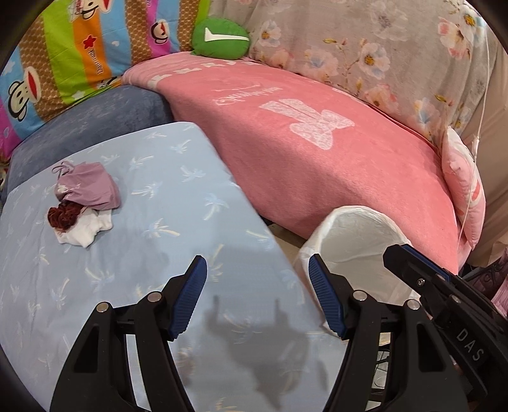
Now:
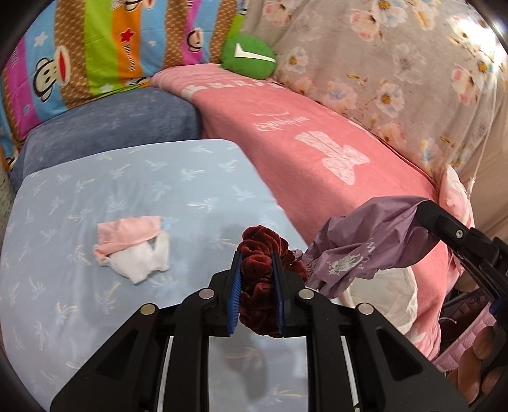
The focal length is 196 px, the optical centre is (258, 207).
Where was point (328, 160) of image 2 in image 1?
[298, 125]
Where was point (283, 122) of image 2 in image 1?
[248, 94]
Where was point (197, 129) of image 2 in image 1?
[167, 118]
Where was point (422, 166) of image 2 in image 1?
[419, 130]
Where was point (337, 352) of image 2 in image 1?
on the gripper
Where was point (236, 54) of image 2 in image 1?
[206, 39]
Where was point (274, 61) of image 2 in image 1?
[248, 40]
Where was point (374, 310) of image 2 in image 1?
on the gripper
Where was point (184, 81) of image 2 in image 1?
[150, 73]
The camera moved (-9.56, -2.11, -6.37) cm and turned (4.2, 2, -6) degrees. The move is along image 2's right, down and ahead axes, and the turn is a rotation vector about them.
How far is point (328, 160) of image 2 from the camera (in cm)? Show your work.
Match in image 1: (298, 125)
Lens distortion: too large to triangulate
Depth ≈ 50.1 cm
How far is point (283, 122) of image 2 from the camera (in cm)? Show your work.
Match in image 1: (248, 94)
Lens distortion: too large to triangulate
Depth ≈ 60.4 cm
